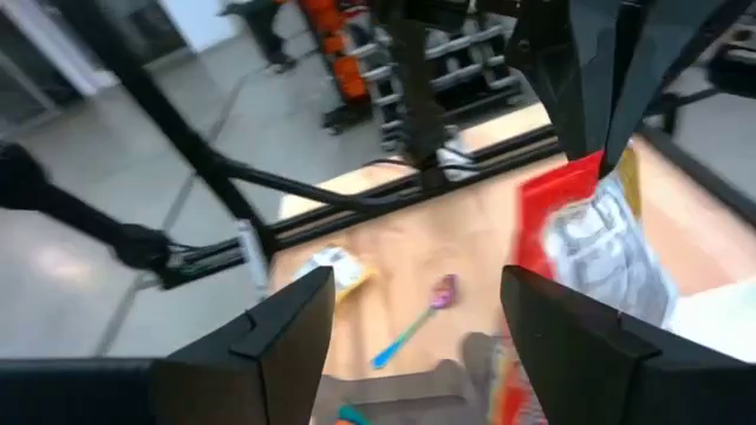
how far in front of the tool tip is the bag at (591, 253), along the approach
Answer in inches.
0.6 inches
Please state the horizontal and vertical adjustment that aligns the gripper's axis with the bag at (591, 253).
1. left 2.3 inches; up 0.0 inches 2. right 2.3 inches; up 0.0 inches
2. right 2.3 inches; up 0.0 inches
